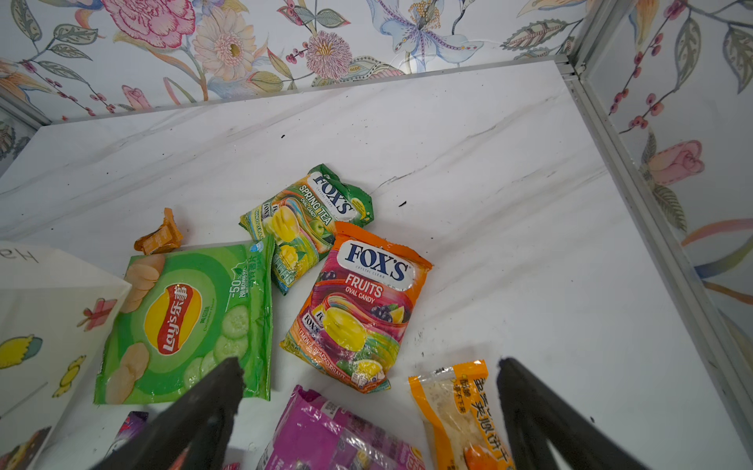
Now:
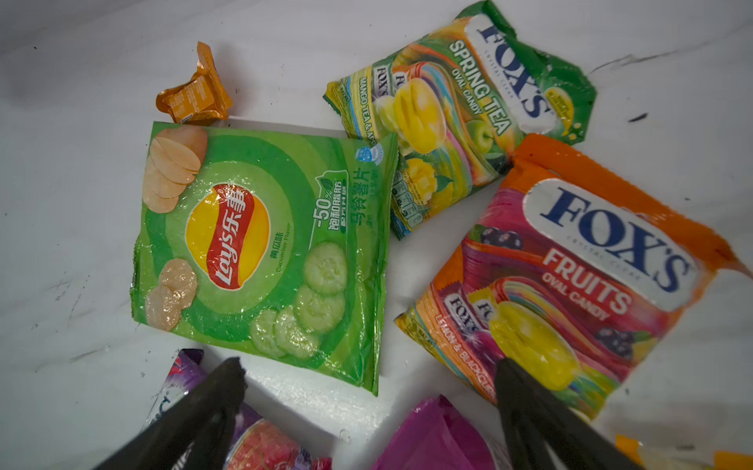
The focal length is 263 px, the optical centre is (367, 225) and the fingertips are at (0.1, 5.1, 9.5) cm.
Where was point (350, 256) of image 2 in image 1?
[250, 309]
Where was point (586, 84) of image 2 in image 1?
[365, 194]
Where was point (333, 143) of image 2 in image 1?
[242, 247]
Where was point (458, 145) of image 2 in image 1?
[306, 234]
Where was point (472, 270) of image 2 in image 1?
[315, 297]
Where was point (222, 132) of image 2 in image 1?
[174, 254]
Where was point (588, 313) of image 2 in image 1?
[365, 301]
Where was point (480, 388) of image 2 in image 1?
[329, 370]
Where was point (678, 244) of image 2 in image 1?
[399, 257]
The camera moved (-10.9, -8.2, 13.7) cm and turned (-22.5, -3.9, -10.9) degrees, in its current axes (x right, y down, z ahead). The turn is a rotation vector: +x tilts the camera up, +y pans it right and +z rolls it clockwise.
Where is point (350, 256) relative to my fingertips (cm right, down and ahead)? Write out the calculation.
Match in image 1: (250, 309)
Lens distortion: small
Corrected for the turn = (250, 309) rotated by (22.5, 3.9, 10.9) degrees = (271, 182)
Parallax in x = 271 - 350 = -79 px
Pixels from centre = 271 - 367 = -96 px
Depth = (focal length * move right - pixels from centre * move ahead) / parallax = (263 * (-10.9) - (-96) * 13.7) / (-79) = (-2866.7 - (-1315.2)) / (-79) = -1551.5 / (-79) = 19.6 cm
Right of the camera = (x - centre x) * depth / focal length = (350 - 367) * 19.6 / 263 = -1.3 cm
Down from the camera = (y - centre y) * depth / focal length = (256 - 225) * 19.6 / 263 = 2.3 cm
Offset = (right, down, depth) - fingertips = (-1.3, 2.3, 19.6) - (0.1, 5.1, 9.5) = (-1.4, -2.8, 10.1) cm
Between the fingers? no
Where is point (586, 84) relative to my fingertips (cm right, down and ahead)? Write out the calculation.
Match in image 1: (365, 194)
Lens distortion: small
Corrected for the turn = (365, 194) rotated by (22.5, 3.9, 10.9) degrees = (402, 80)
Parallax in x = 402 - 586 = -184 px
Pixels from centre = 402 - 367 = 35 px
Depth = (focal length * move right - pixels from centre * move ahead) / parallax = (263 * (-10.9) - 35 * 13.7) / (-184) = (-2866.7 - 479.5) / (-184) = -3346.2 / (-184) = 18.2 cm
Right of the camera: about 15.2 cm
Down from the camera: about -9.1 cm
Offset = (right, down, depth) - fingertips = (15.2, -9.1, 18.2) - (0.1, 5.1, 9.5) = (15.1, -14.2, 8.7) cm
Between the fingers? no
